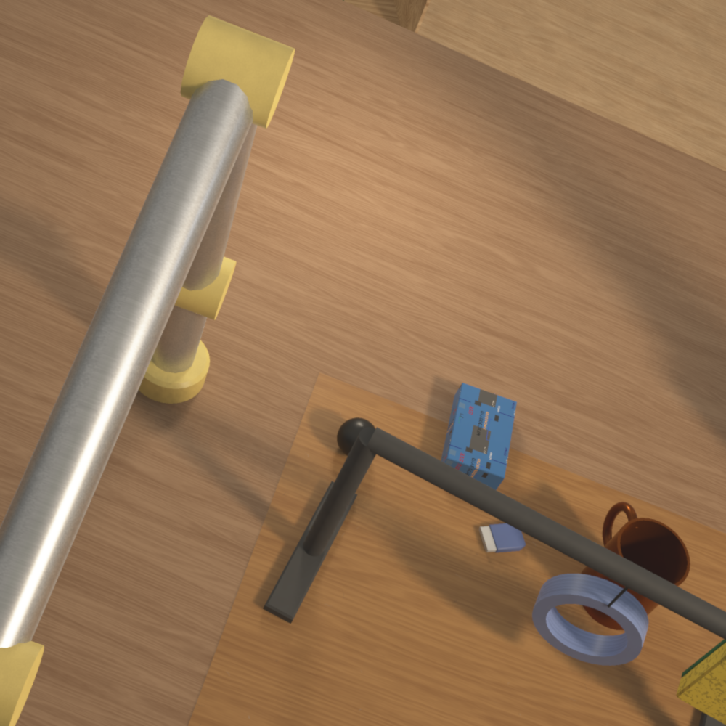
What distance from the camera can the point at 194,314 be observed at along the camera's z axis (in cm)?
119.0

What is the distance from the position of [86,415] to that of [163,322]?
0.085 m

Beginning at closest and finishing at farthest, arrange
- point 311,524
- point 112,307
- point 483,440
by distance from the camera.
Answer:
point 112,307 → point 311,524 → point 483,440

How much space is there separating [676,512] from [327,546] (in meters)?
0.419

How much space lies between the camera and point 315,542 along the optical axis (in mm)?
1189

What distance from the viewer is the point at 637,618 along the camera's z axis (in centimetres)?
110.7

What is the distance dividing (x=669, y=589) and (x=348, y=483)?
0.288 m

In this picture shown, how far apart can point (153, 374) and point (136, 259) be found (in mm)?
434

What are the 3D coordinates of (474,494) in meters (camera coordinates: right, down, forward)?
(0.094, 0.111, 1.050)

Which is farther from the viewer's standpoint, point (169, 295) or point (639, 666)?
point (639, 666)

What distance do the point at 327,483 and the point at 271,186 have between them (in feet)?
1.362

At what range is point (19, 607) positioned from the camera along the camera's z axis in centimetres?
77.2

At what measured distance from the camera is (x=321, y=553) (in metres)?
1.214

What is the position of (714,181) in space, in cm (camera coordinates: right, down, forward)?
(49.8, -25.7, 176.2)

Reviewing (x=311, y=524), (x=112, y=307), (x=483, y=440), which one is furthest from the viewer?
(x=483, y=440)

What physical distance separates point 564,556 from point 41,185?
2.327ft

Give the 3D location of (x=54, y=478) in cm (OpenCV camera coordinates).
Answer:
(-19.6, 7.3, 79.0)

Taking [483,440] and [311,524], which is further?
[483,440]

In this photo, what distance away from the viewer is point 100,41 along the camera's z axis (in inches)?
61.95

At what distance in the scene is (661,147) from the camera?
1773 millimetres

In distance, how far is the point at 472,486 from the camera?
1.051 m

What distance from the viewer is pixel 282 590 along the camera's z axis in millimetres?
1178
